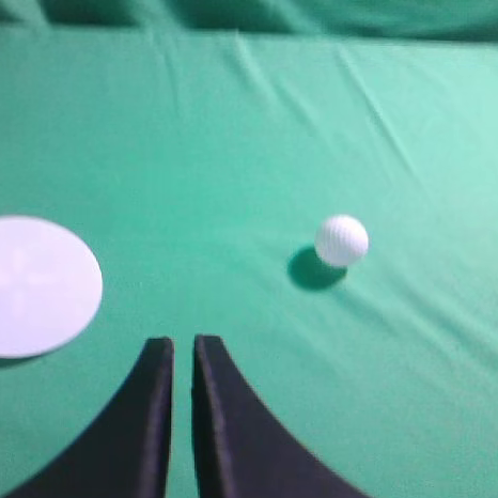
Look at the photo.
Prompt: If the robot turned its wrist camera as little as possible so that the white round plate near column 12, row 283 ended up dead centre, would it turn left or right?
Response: Left.

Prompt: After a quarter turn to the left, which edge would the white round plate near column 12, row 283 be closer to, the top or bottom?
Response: Bottom.

